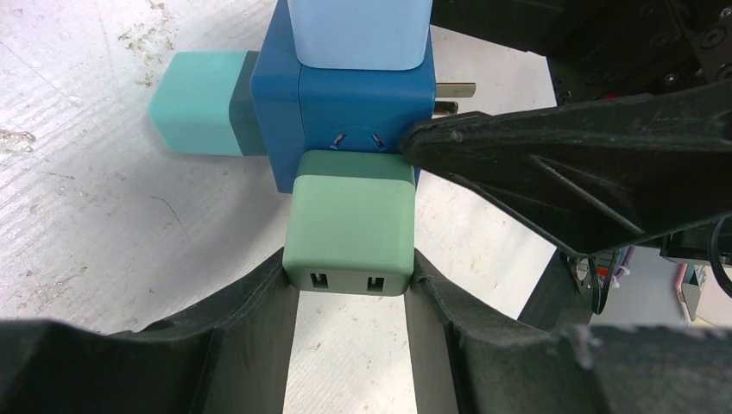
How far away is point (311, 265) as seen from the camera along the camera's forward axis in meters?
0.11

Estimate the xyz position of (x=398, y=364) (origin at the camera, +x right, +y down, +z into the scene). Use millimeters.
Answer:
(25, 111, 271)

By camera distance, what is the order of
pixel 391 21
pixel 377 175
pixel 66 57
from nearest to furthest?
pixel 391 21, pixel 377 175, pixel 66 57

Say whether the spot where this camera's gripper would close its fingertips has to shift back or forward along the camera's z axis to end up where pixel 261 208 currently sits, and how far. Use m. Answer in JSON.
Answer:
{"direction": "forward", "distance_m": 0.049}

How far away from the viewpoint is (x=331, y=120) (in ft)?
0.40

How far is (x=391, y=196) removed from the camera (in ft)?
0.40

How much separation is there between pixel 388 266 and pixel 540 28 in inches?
5.02

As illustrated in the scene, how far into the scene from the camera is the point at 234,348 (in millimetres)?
75

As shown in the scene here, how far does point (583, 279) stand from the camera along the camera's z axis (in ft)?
1.43

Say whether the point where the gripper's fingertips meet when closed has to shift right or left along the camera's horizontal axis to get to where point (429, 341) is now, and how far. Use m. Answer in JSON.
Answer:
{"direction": "right", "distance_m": 0.020}

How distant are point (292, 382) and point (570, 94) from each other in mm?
210

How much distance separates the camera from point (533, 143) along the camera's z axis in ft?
0.34

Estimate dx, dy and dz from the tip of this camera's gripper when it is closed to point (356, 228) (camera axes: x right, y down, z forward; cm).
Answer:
(0.3, -1.2, -3.4)

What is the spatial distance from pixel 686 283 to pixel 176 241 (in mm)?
941

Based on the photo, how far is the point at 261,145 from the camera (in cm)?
14.9

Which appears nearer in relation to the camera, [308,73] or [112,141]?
[308,73]

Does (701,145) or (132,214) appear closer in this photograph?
(701,145)

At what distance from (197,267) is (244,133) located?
7.8 centimetres

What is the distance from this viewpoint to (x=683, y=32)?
0.12 metres

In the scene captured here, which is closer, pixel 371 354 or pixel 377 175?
pixel 377 175

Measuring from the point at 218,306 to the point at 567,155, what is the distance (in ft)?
0.33

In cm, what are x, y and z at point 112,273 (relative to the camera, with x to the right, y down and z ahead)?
(-10.9, 2.7, 16.1)

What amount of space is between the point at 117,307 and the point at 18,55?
0.345ft

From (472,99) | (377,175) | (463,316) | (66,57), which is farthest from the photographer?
(472,99)

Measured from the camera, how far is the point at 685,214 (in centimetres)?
10.4

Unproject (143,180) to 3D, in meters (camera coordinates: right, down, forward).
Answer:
(-0.098, -0.014, 0.165)

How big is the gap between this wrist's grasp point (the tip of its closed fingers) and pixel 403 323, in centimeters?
14.1
